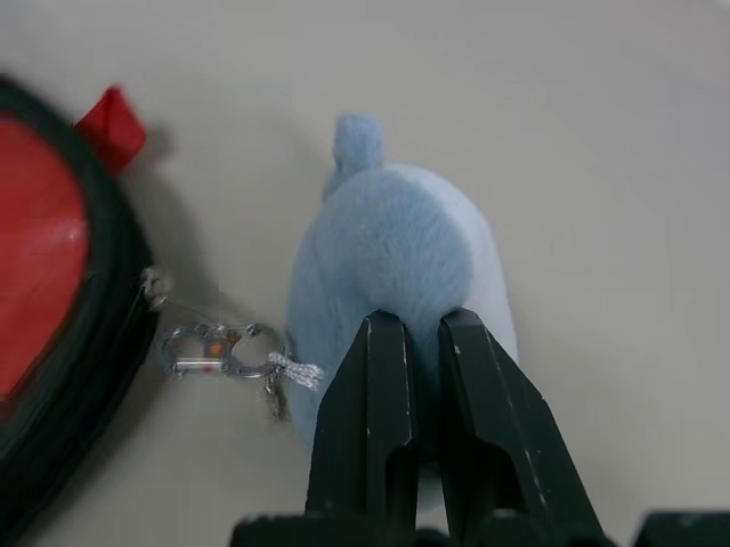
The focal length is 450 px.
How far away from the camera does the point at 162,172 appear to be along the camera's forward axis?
0.566 ft

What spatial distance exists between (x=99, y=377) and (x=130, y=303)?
22 mm

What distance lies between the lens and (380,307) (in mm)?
87

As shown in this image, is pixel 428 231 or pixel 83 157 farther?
pixel 83 157

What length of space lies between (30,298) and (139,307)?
0.097 ft

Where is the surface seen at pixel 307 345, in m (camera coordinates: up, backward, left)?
(-0.018, -0.114, 0.014)

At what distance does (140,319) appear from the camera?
0.440 feet

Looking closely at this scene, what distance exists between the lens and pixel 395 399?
66 millimetres

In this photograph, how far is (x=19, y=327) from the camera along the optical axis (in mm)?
124

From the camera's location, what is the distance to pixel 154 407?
134mm

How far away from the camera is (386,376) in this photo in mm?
69

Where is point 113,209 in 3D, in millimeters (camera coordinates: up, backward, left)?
(21, -140, 78)

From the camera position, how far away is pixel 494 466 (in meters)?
0.061

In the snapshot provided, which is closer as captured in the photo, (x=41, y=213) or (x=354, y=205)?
(x=354, y=205)

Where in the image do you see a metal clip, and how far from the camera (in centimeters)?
(218, 348), 13.8 centimeters

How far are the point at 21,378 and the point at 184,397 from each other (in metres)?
0.041

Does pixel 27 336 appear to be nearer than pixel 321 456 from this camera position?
No

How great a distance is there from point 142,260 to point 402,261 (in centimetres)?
9.4
